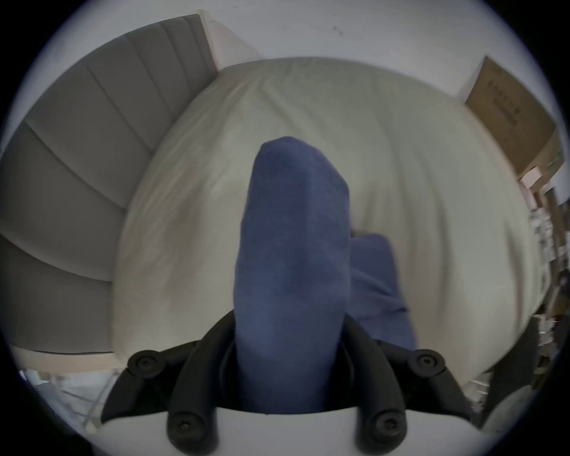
Length of the straight line joining point <137, 208> and point <421, 197>, in m? Roughly is fine. Leave out the unit.
=> 0.54
Distance between point <204, 162> and point <409, 213> please
Give it in m. Roughly is fine. Leave out the unit.
=> 0.36
Is the gap between the camera and point <355, 150> smaller than 0.2 m? Answer yes or no.
=> no
distance from camera to point <202, 281>, in m? Roughly is fine. Leave out the unit.
=> 0.21
